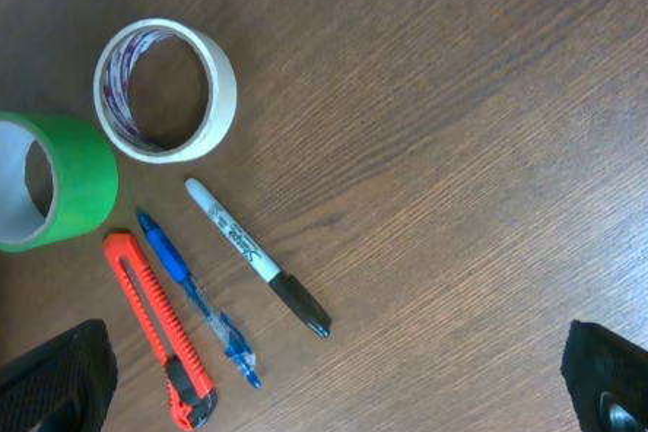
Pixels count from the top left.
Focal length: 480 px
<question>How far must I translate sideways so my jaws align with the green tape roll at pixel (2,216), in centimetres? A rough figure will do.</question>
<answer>About 24 centimetres to the left.</answer>
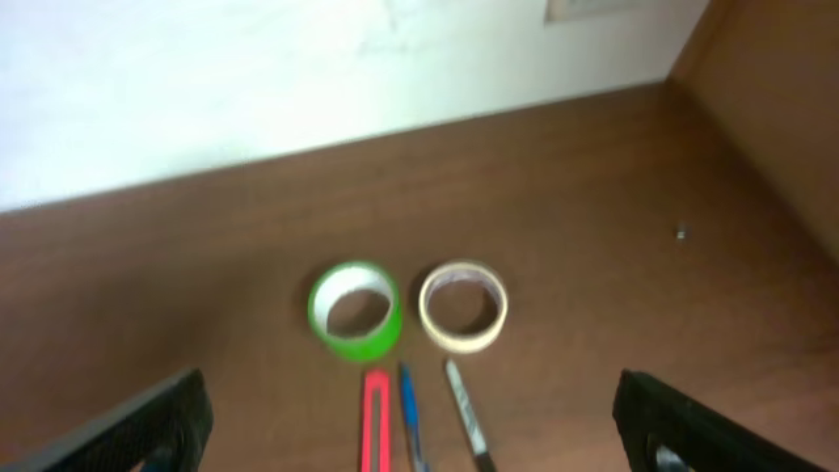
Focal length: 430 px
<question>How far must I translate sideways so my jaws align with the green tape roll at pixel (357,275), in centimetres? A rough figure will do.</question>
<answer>About 6 centimetres to the left.</answer>
